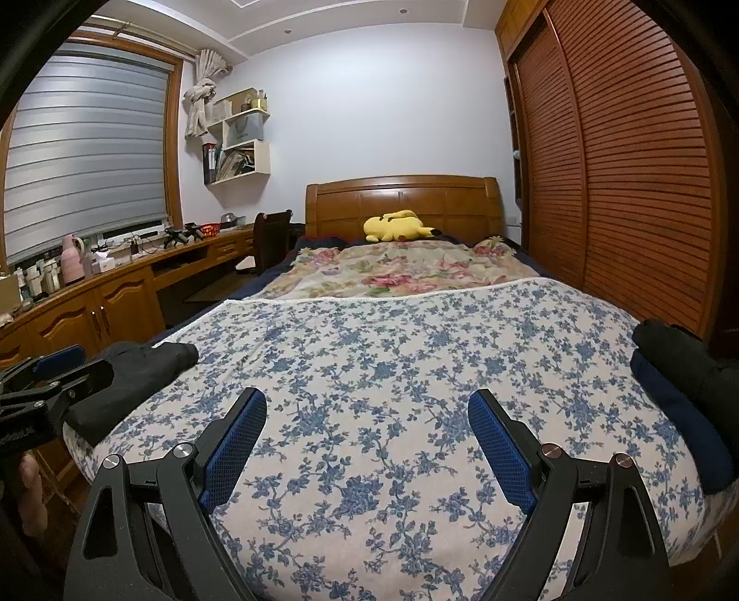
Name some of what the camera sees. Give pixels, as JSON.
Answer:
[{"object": "long wooden desk", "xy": [111, 286]}]

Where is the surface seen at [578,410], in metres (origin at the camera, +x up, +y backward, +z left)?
(-0.179, -0.377, -0.345)

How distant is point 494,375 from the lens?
20.42 inches

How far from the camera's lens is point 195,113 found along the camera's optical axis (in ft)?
8.815

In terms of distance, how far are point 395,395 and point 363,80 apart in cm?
324.3

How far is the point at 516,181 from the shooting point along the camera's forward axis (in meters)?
2.469

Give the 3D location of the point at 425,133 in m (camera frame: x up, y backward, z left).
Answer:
(1.702, -2.562, -0.533)

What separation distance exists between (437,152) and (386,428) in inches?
111.18

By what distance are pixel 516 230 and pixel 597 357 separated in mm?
2466

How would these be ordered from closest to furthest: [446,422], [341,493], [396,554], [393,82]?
[396,554], [341,493], [446,422], [393,82]

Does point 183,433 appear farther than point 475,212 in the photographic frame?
No

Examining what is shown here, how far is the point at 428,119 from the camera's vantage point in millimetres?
2514

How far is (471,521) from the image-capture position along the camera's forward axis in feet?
0.792

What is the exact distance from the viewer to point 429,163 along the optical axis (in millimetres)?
2641

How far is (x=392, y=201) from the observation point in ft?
8.734

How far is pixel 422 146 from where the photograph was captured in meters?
2.604

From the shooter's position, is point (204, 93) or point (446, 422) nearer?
point (446, 422)

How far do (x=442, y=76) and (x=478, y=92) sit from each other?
16.13 inches
